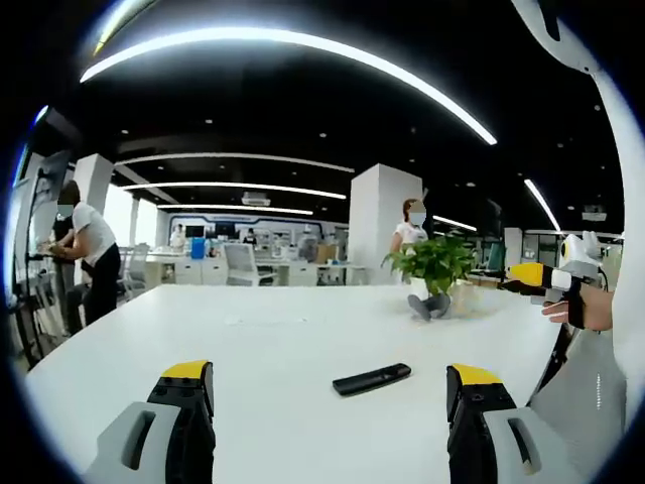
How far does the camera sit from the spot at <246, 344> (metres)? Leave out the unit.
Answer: 0.44
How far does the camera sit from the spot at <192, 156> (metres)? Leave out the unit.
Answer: 2.70
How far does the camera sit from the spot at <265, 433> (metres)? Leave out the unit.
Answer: 0.19
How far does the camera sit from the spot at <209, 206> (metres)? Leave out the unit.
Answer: 4.37
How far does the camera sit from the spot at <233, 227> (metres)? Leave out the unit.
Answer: 4.52
